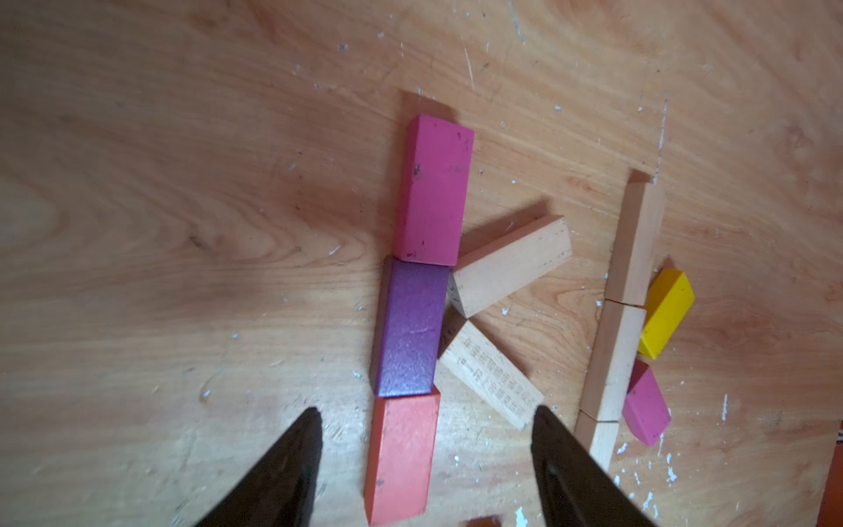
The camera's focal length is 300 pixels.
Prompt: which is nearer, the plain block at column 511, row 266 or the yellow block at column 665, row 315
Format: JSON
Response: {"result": "plain block"}

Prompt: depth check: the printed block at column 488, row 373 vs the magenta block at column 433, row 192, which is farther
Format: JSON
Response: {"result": "printed block"}

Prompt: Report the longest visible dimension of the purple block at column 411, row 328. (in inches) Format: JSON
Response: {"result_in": 2.4}

